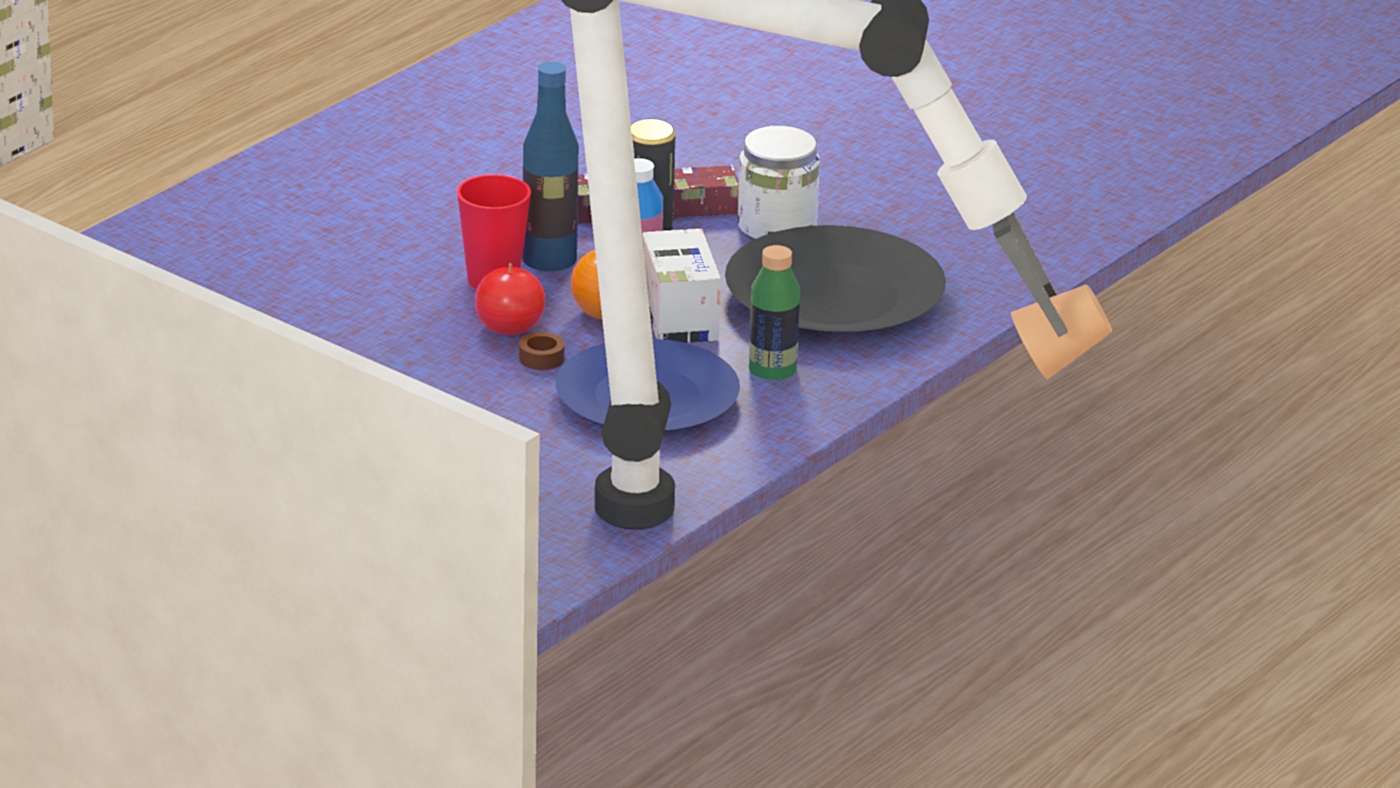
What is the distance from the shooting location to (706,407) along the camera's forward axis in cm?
500.9

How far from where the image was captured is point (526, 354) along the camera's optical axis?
5084 mm

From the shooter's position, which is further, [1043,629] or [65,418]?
[1043,629]

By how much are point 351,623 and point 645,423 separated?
0.349 metres

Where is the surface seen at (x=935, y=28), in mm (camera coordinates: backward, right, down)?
(-5821, 281, -437)

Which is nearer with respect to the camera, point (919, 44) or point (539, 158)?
point (919, 44)

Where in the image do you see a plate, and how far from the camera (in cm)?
[846,276], 527.3 cm

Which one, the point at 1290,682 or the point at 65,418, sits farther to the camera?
the point at 1290,682

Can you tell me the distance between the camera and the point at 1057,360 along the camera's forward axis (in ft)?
15.308

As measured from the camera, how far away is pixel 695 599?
5.843 meters

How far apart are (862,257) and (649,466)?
0.591 metres

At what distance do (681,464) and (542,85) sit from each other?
49.5 cm

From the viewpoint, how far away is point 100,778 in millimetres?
5135

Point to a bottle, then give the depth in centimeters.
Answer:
(774,317), 504.5 centimeters

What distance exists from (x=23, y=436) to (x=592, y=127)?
0.759 meters

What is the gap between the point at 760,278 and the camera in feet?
16.541

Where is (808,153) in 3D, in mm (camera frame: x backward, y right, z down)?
(-5300, 118, -262)

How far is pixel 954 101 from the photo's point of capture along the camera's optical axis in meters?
4.611

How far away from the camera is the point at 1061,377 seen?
20.767ft
